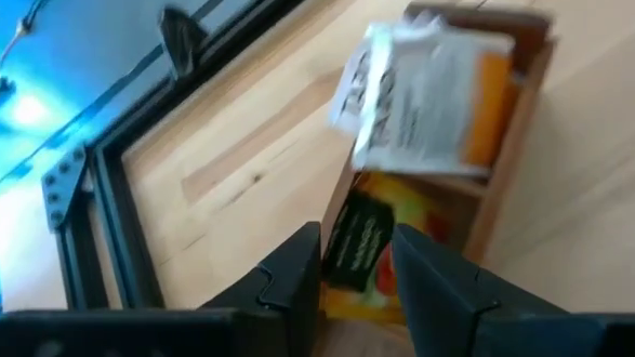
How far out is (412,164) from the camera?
6.26 inches

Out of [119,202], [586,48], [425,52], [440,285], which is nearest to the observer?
[440,285]

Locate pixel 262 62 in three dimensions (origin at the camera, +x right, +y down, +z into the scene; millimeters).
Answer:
(-46, -98, 296)

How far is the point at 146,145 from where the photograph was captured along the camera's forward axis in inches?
12.92

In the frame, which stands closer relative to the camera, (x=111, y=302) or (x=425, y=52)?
(x=425, y=52)

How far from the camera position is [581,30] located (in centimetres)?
19.9

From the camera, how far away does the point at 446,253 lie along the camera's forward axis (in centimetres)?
8.2

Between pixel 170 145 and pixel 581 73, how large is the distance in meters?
0.31

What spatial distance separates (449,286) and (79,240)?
342 mm

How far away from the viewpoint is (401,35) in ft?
0.49

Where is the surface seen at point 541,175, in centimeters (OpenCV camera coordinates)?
(12.4, -0.2, 18.9)

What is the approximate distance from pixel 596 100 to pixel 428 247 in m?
0.17

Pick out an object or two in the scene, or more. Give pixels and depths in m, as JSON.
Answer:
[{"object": "white-and-orange sachet", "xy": [425, 95], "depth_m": 0.153}, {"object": "small dark sachet", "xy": [357, 242], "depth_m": 0.161}]

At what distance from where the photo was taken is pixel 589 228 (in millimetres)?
174

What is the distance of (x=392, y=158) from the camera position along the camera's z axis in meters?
0.15

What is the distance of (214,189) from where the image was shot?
28.3 cm

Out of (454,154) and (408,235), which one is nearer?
(408,235)

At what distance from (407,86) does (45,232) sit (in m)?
0.38
